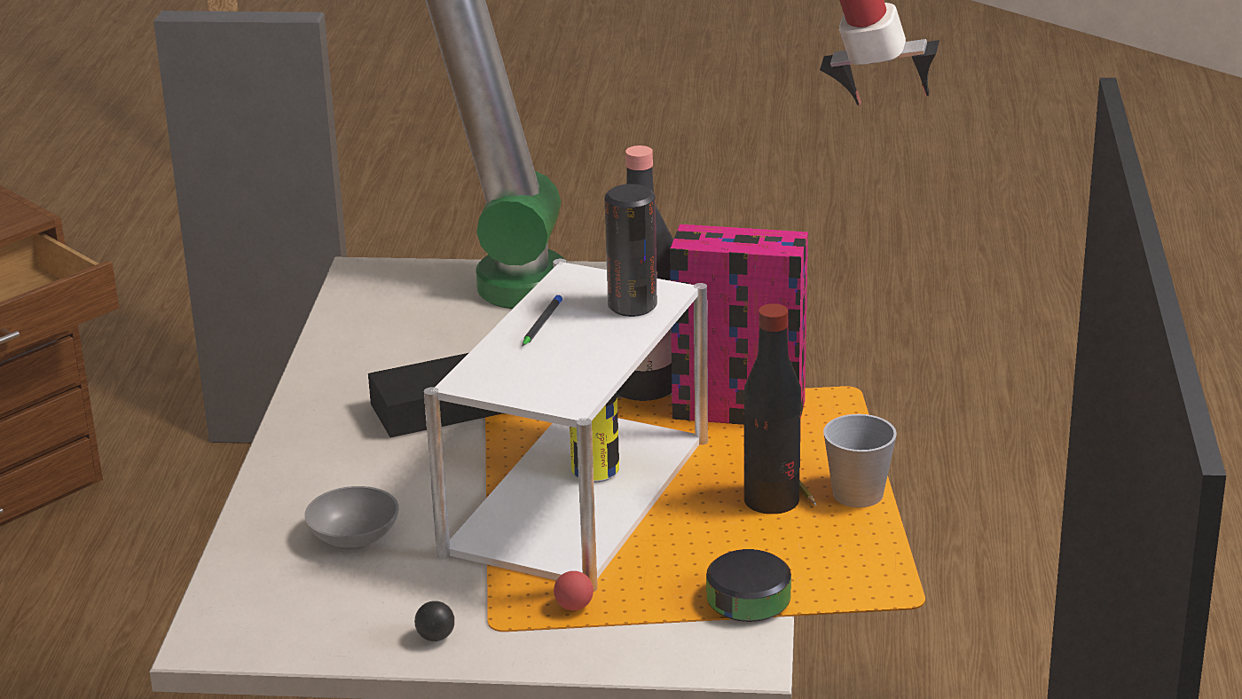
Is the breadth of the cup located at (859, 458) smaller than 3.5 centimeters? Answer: no
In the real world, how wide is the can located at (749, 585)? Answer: 8 centimeters
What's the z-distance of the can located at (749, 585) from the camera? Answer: 222 centimeters
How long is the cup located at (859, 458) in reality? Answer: 10 centimeters
